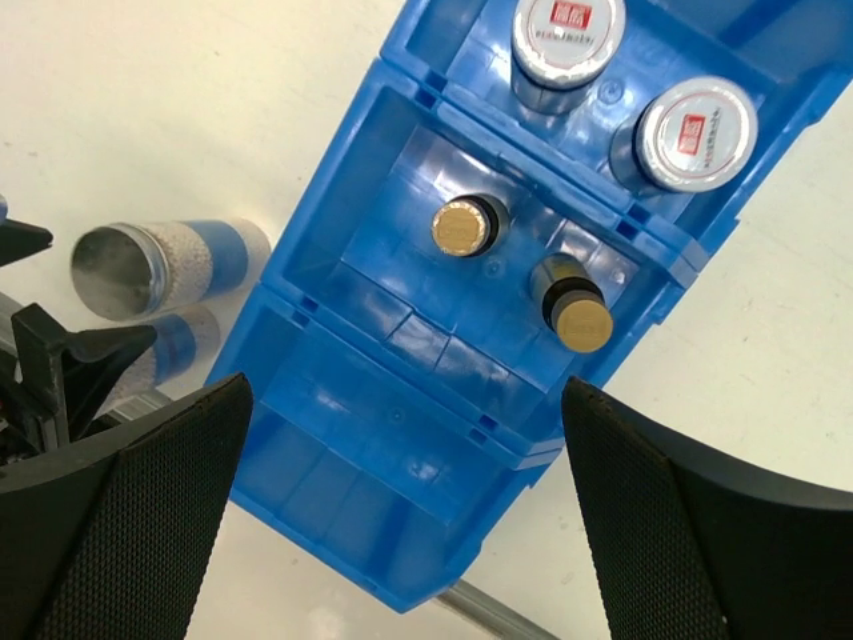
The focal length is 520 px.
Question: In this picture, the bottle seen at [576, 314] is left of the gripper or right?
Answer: Right, that's it.

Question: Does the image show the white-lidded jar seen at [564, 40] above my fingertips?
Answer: Yes.

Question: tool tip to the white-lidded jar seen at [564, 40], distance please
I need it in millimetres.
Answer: 235 mm from the fingertips.

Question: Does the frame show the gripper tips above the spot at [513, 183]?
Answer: No.

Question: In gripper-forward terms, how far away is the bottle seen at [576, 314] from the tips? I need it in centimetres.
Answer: Approximately 9.0 cm.

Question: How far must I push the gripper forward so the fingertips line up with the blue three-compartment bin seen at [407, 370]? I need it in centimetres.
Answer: That'd be 10.5 cm.

